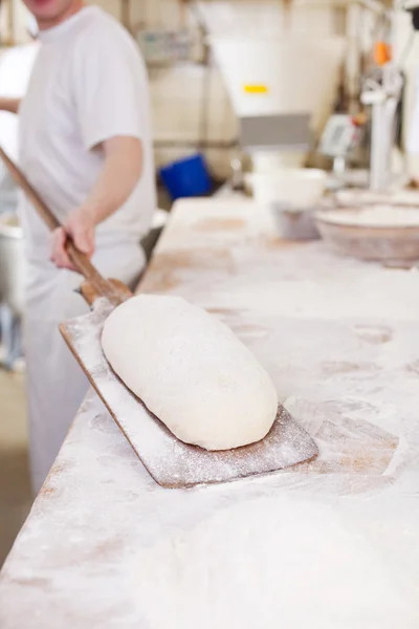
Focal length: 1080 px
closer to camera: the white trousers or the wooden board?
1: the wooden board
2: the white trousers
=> 1
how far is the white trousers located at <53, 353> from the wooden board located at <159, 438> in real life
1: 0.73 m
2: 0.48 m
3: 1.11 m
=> 3
